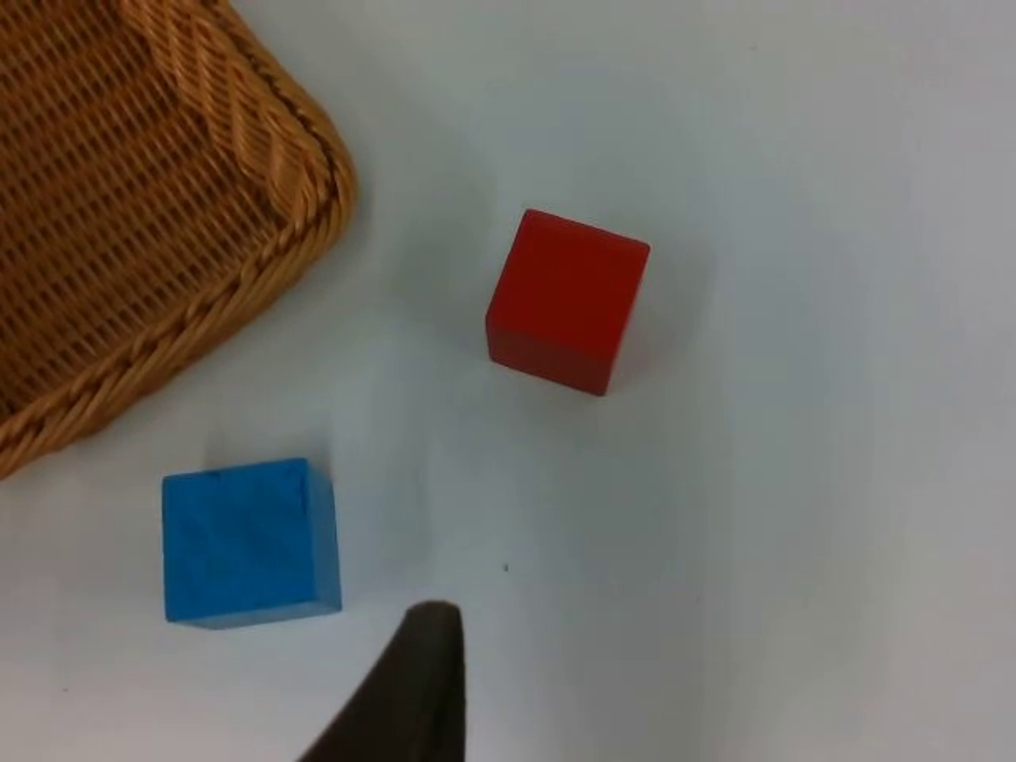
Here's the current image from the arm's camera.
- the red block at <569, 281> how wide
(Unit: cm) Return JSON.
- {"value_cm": 5}
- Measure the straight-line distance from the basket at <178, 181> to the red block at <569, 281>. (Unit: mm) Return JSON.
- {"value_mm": 175}
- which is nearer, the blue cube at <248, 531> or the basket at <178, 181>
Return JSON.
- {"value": "blue cube"}
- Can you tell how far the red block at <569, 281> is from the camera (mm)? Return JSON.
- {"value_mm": 355}
